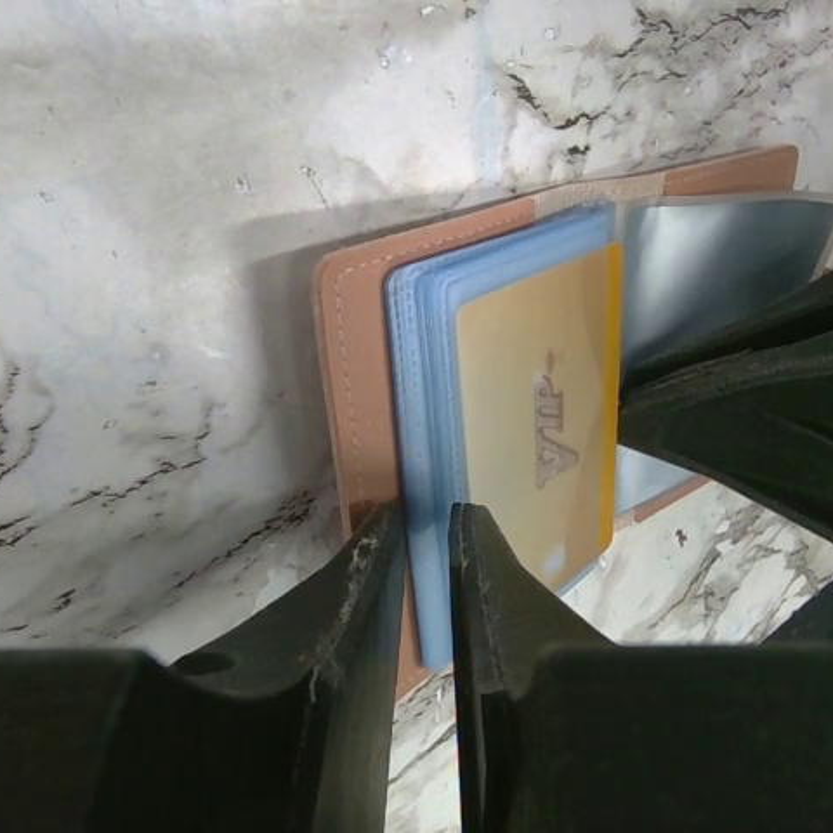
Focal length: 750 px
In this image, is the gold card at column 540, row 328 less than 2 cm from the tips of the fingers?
no
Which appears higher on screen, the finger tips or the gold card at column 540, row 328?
the gold card at column 540, row 328
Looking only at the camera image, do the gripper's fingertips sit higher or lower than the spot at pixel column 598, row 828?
higher
